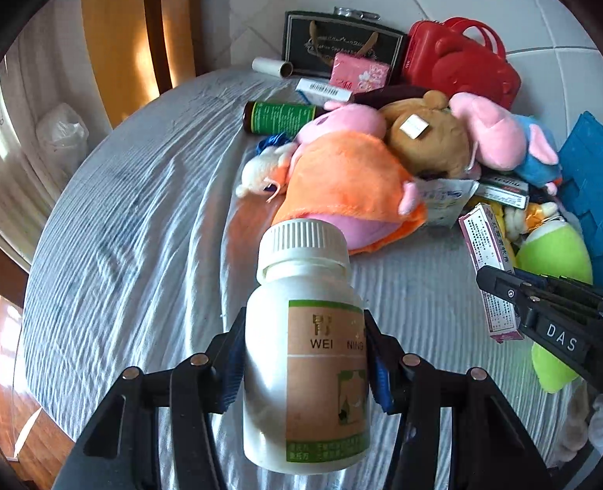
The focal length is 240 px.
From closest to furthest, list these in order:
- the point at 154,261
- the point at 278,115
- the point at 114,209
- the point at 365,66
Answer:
1. the point at 154,261
2. the point at 114,209
3. the point at 278,115
4. the point at 365,66

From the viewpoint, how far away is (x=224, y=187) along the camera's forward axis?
0.252m

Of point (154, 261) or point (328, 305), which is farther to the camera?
point (154, 261)

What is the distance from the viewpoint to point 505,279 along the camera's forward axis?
129 millimetres

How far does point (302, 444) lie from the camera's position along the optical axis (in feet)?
0.198

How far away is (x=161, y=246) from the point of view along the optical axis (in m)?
0.209

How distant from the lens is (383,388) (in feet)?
0.223

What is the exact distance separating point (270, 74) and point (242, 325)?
0.583 metres

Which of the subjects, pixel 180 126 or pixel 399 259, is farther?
pixel 180 126

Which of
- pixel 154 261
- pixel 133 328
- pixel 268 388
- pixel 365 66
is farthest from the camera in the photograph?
pixel 365 66

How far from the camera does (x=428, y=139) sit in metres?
0.194

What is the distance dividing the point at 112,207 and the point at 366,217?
29.2 cm

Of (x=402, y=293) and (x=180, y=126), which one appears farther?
(x=180, y=126)

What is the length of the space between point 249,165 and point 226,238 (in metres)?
0.081

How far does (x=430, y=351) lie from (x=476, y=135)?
24.3 cm

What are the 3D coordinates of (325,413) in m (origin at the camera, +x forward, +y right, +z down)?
(0.066, 0.008, 0.057)

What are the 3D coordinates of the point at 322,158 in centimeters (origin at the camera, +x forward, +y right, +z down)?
(19.3, 1.8, -7.3)

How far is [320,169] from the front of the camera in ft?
0.611

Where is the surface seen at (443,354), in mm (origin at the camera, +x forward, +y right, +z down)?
(176, 132, 100)

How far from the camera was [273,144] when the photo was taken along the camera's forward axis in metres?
0.282

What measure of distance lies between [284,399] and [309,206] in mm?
137

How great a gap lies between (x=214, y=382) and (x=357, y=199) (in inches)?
5.70

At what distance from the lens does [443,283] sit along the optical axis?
0.216 metres
